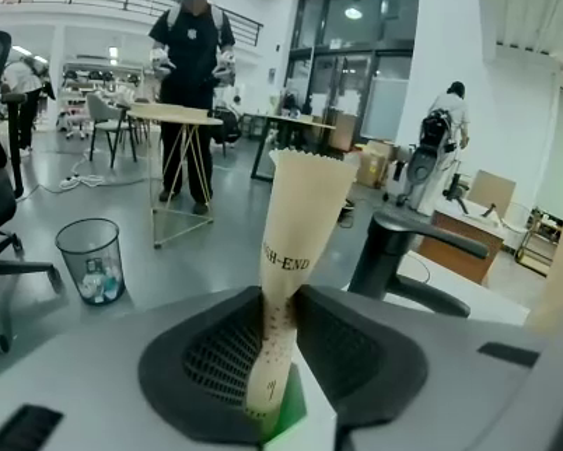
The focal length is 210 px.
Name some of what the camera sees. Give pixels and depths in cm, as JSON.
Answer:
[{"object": "standing person", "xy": [195, 72], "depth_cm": 108.8}]

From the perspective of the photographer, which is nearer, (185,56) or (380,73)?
(185,56)

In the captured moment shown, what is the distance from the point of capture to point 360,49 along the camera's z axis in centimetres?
325.3

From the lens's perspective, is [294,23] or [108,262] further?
[294,23]

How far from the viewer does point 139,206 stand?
1.362 metres

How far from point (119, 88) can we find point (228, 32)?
4576mm

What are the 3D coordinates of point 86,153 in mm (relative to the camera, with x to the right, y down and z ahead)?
(-2565, -814, 2056)

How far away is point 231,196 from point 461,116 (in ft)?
8.483

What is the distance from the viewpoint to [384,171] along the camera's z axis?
10.190 feet

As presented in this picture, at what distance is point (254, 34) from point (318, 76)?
266.1cm

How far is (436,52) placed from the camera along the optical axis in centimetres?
219.2

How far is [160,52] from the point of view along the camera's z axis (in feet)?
2.997

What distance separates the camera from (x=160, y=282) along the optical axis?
884 millimetres

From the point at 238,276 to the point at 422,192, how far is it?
2.322 m

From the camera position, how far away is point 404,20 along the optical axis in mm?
2529

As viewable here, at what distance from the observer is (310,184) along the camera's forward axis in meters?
0.091

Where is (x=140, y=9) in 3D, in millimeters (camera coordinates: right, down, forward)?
(-3530, -5056, 2858)
